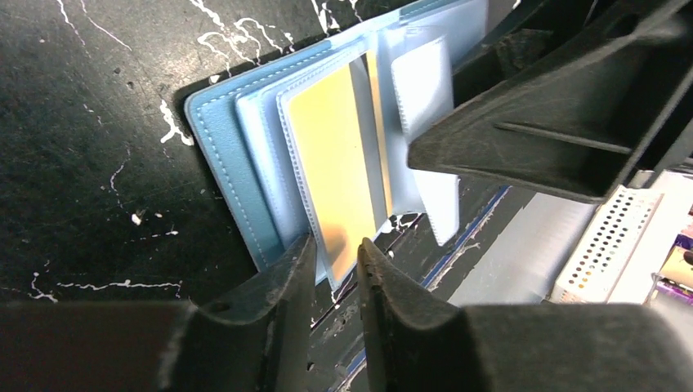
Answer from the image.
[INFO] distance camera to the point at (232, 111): 11.7 centimetres
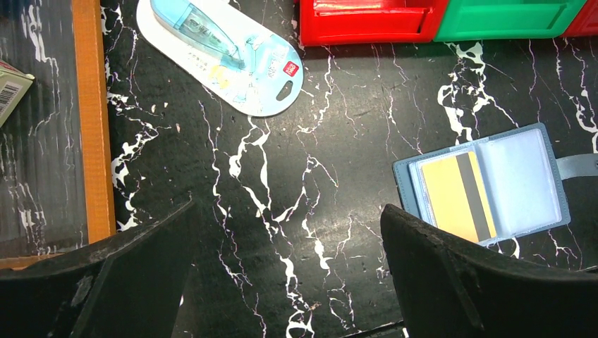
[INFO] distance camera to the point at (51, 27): 27.1 centimetres
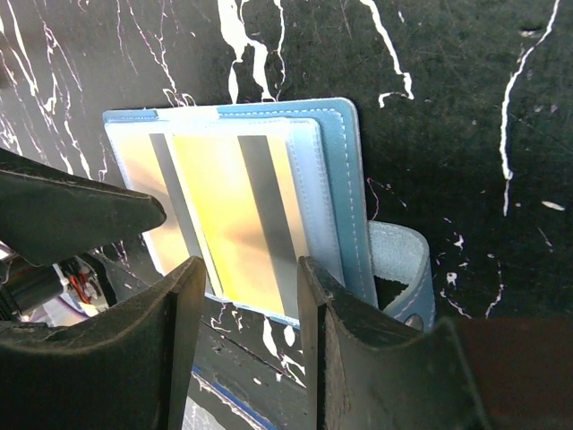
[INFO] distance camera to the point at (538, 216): 9.8 centimetres
